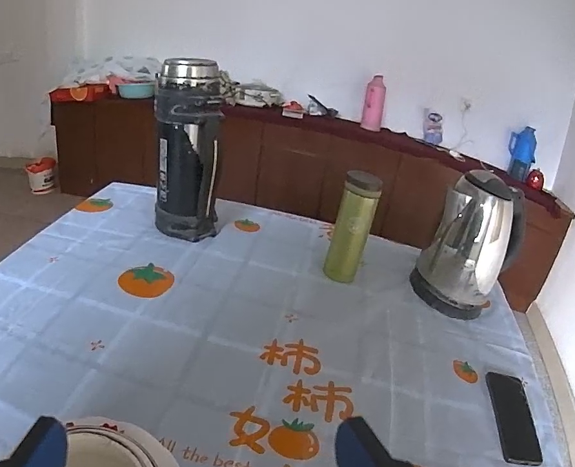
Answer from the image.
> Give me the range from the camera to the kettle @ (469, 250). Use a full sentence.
The distance from the camera to the kettle @ (469, 250) is 0.654 m.
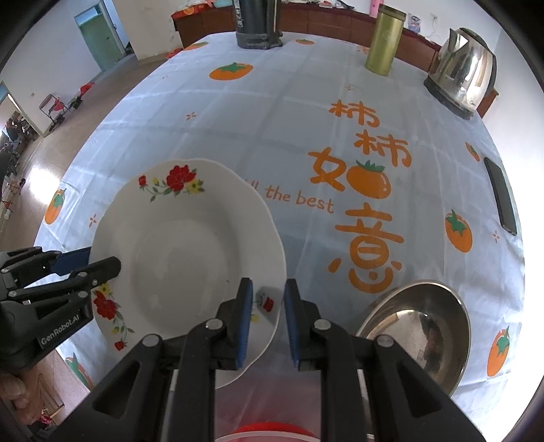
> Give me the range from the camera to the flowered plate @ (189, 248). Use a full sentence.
The distance from the camera to the flowered plate @ (189, 248) is 0.160 m.
